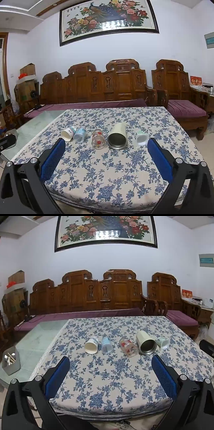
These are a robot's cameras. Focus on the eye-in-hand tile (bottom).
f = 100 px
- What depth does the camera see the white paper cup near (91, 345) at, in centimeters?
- 49.1 cm
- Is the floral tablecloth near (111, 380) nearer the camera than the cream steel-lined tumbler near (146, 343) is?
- yes
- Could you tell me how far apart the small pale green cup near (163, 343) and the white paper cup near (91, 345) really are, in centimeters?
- 38.1 cm
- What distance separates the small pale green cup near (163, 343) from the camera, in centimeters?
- 47.9 cm
